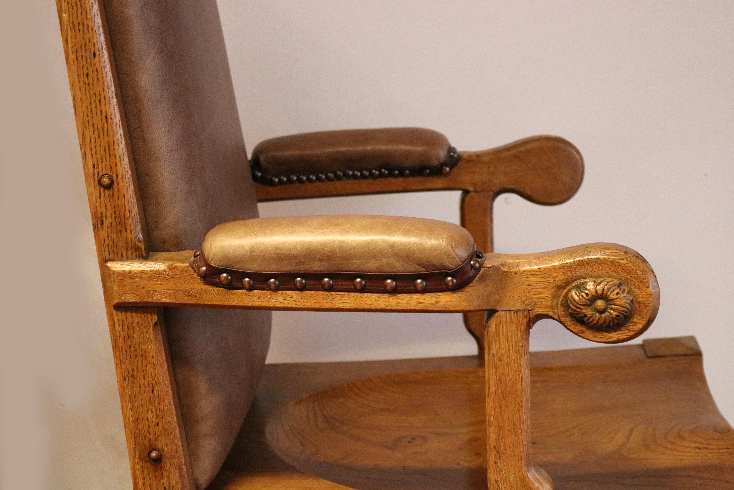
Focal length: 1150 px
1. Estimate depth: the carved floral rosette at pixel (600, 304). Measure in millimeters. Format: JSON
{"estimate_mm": 1016}
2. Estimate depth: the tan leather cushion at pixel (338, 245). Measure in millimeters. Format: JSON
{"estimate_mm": 1031}
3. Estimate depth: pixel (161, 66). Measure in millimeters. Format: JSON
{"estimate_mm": 1125}
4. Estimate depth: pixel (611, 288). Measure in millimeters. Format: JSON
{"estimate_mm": 1013}
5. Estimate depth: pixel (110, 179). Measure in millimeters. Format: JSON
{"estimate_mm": 1084}
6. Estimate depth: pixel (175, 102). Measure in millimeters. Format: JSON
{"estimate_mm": 1146}
